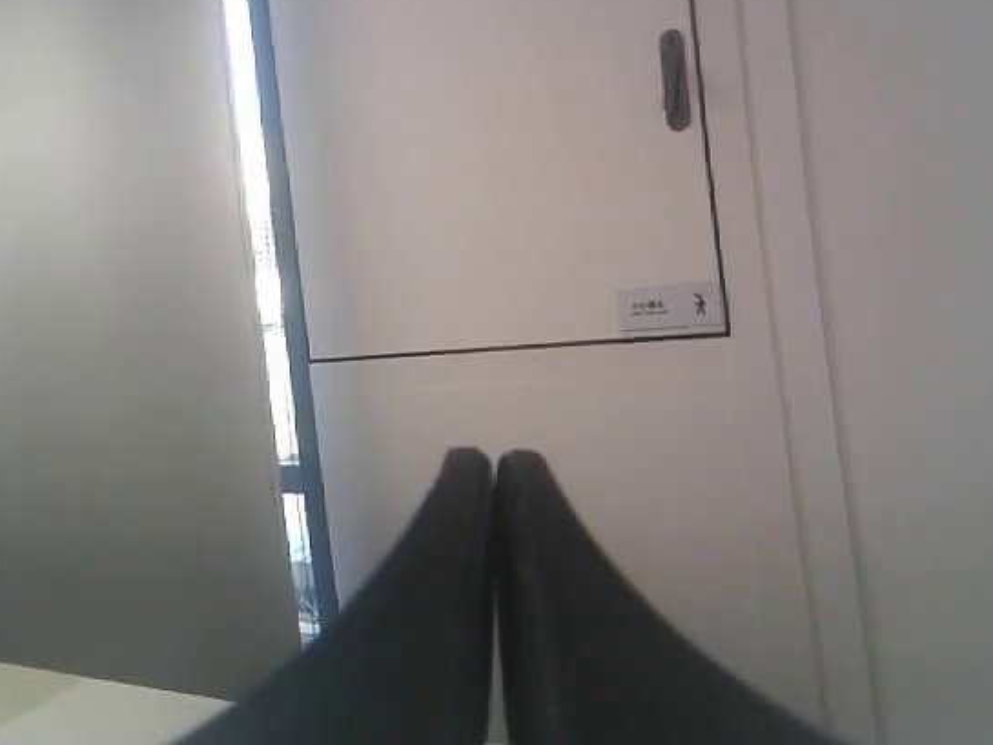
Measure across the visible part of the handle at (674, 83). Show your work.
Real size ~ 10.6 cm
Edges: (670, 29), (678, 129)
Size in pixels = sqrt((678 - 670)**2 + (129 - 29)**2) = 100 px
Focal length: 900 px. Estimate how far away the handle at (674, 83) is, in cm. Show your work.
Distance = focal length * real size / size in pixels = 900 * 10.6 / 100 = 95.4 cm
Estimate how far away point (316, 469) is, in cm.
125.8
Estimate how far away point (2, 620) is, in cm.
159.5
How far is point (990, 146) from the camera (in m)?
0.841
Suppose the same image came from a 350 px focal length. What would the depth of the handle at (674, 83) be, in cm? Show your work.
Distance = focal length * real size / size in pixels = 350 * 10.6 / 100 = 37.1 cm
